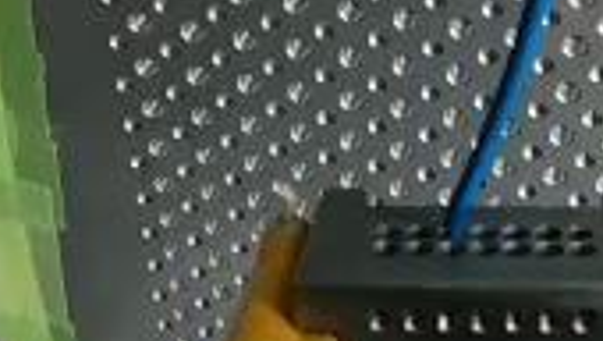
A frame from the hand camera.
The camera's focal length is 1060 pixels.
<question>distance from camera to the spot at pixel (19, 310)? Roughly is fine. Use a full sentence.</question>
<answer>The spot at pixel (19, 310) sits 55 cm from the camera.</answer>
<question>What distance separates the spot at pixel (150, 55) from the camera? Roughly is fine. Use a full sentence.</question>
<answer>Seen from the camera, the spot at pixel (150, 55) lies at a depth of 42 cm.</answer>
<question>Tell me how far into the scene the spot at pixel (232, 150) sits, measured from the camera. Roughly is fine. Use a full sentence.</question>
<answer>The spot at pixel (232, 150) appears at a camera distance of 44 cm.</answer>
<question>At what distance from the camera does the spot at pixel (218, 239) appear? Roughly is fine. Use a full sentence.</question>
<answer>From where the picture was taken, the spot at pixel (218, 239) is about 48 cm away.</answer>
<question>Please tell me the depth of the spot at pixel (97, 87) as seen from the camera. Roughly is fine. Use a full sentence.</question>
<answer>Relative to the camera, the spot at pixel (97, 87) sits at a depth of 44 cm.</answer>
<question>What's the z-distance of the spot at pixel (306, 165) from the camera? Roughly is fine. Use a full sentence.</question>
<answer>The camera is separated from the spot at pixel (306, 165) by 43 cm.</answer>
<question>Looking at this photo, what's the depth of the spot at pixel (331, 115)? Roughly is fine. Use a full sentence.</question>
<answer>From the lens, the spot at pixel (331, 115) is about 41 cm away.</answer>
